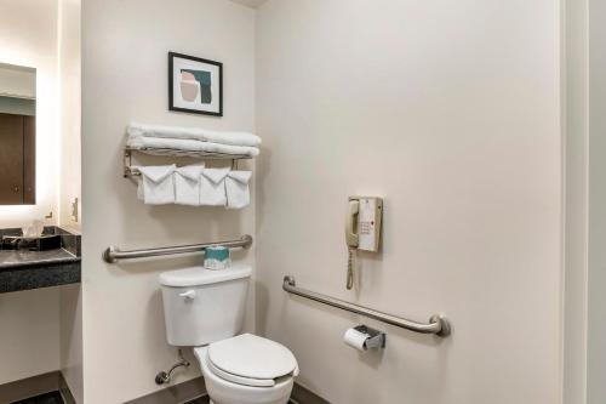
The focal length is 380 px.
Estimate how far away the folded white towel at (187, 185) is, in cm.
183.7
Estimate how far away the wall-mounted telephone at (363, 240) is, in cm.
160.6
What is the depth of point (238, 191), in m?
2.010
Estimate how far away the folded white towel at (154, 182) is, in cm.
175.0
